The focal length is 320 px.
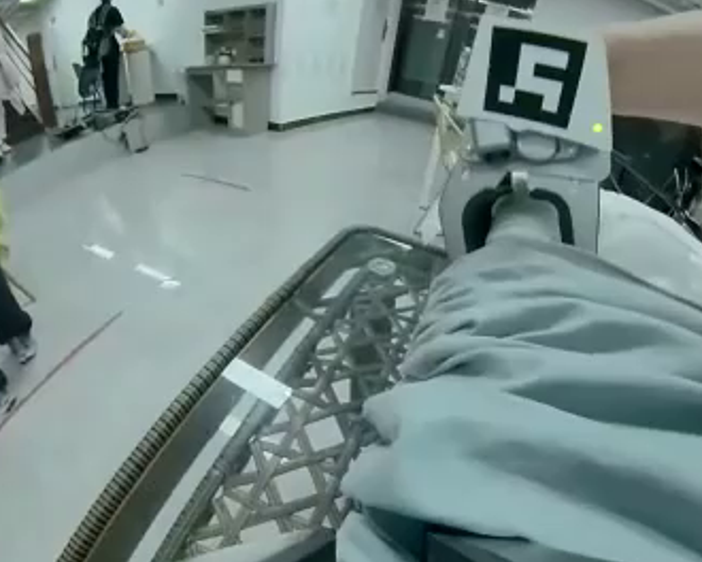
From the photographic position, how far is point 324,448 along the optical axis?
0.680 feet

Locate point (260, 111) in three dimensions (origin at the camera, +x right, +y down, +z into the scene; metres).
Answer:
(-0.935, -1.775, 3.312)

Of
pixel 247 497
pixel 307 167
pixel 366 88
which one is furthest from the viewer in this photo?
pixel 366 88

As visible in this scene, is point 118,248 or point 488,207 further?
point 118,248

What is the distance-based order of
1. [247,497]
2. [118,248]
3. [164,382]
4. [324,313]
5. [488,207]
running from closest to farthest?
[247,497], [488,207], [324,313], [164,382], [118,248]

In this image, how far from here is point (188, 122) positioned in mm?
3565

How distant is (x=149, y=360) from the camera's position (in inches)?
40.88

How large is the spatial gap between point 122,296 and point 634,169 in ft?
6.739

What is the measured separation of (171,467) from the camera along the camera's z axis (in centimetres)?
18.1

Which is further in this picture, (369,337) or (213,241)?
(213,241)

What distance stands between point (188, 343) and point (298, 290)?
972mm

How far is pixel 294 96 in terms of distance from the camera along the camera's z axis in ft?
11.349

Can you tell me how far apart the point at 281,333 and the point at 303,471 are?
0.131 meters

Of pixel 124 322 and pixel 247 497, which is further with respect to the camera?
pixel 124 322

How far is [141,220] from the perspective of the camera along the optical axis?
72.53 inches

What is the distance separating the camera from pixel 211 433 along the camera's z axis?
0.207 metres

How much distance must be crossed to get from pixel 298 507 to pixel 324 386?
99mm

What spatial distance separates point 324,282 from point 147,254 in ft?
5.168

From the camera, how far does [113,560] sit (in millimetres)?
126

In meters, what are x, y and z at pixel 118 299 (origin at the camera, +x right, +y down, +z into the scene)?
(-1.018, 0.029, 1.286)

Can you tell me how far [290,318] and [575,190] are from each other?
255 millimetres

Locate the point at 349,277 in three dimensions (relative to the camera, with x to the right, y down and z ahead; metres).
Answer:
(-0.001, -0.004, 0.361)

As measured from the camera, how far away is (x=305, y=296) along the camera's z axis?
1.081 feet
